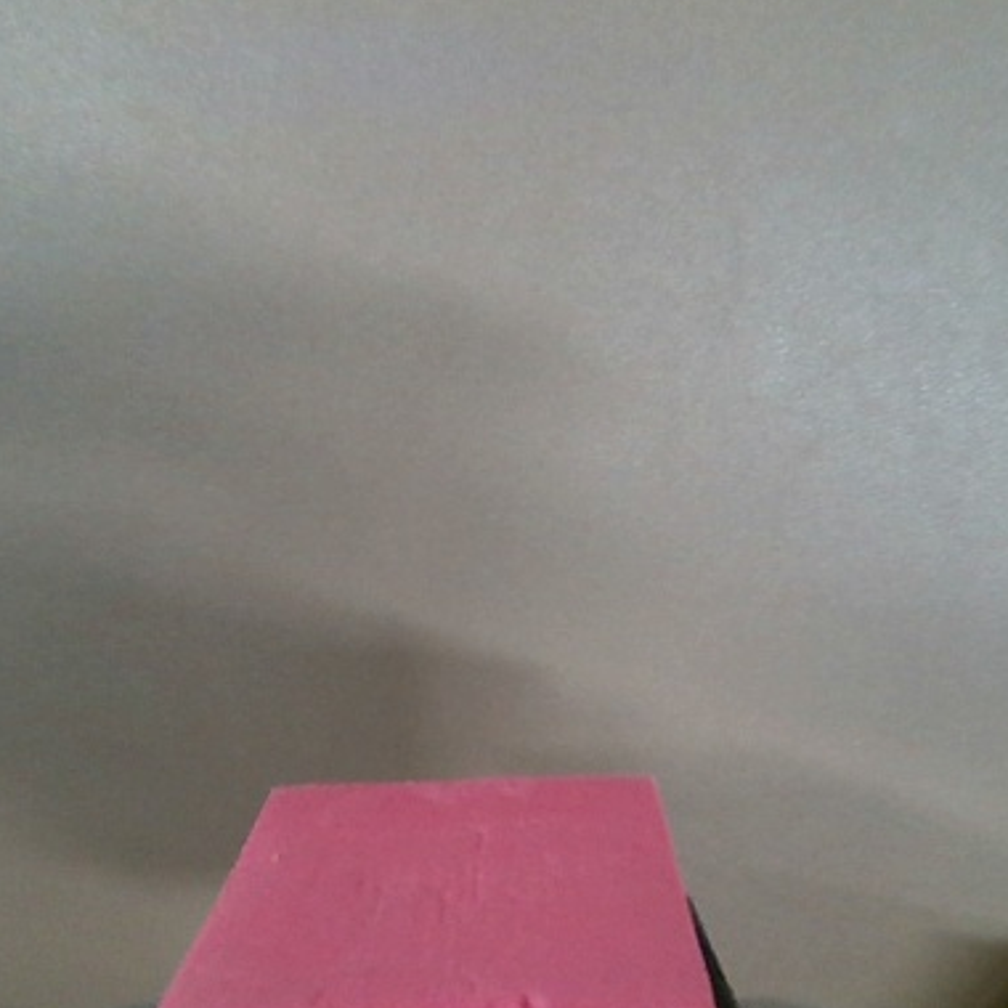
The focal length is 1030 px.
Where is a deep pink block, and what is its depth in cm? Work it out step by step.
Location: (439, 993)
Opposite edges: (173, 985), (706, 985)
Span in pixels = 706 - 173 = 533 px
Physical span ≈ 5.9 cm
Depth = focal length × physical span / span in pixels = 1030 × 5.9 / 533 = 11.4 cm
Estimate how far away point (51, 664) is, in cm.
23.2
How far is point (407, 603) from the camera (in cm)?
22.8
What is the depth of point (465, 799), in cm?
15.7
